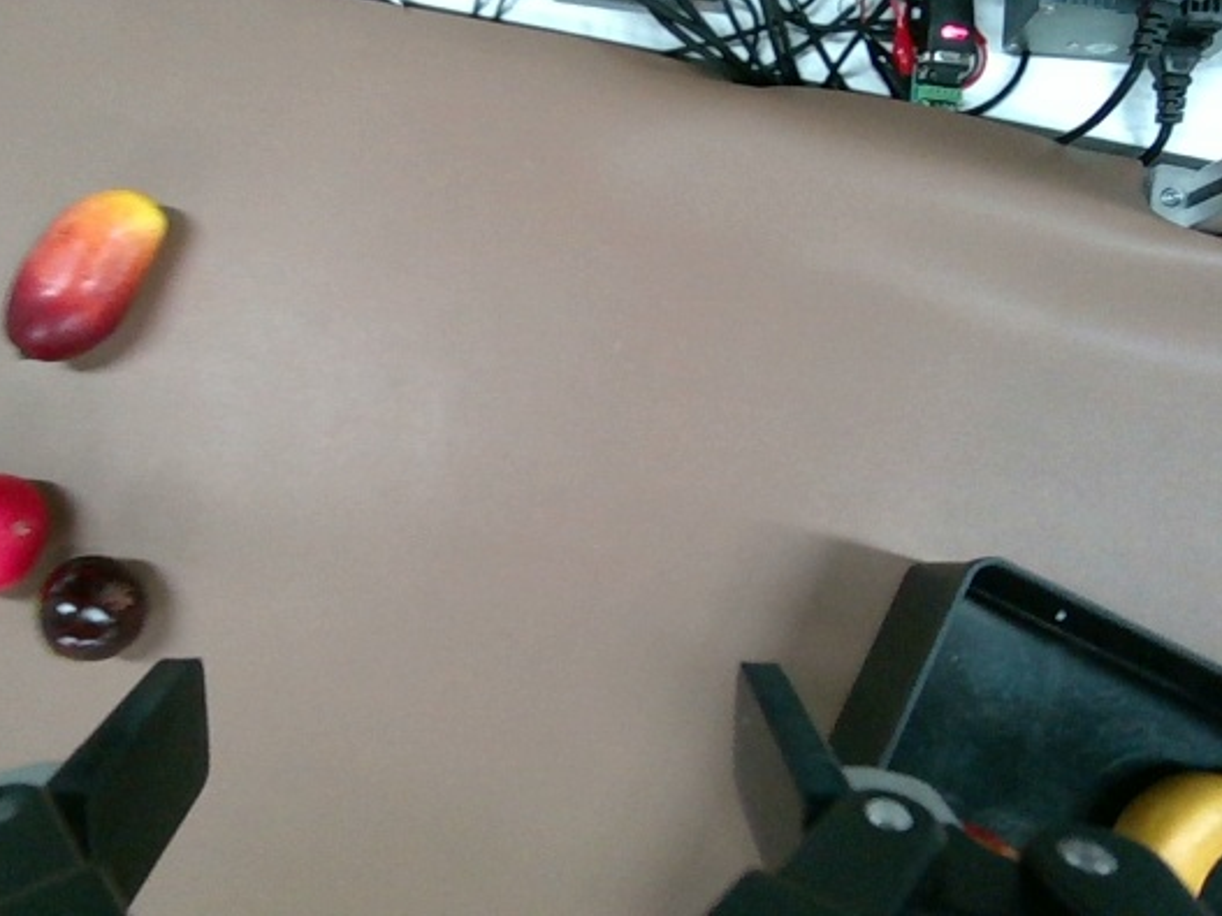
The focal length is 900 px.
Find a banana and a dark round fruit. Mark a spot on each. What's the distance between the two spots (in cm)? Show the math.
Banana: pixel (1186, 817), depth ~ 46.5 cm
Dark round fruit: pixel (93, 604), depth ~ 51.1 cm
Gap across the image ~ 59.9 cm
Depth gap = 51.1 - 46.5 = 4.6 cm
Distance = sqrt(gap across the image**2 + depth gap**2) = sqrt(59.9**2 + 4.6**2) = 60.1 cm
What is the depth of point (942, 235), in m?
0.547
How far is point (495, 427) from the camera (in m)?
0.554
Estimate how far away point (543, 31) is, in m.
0.585
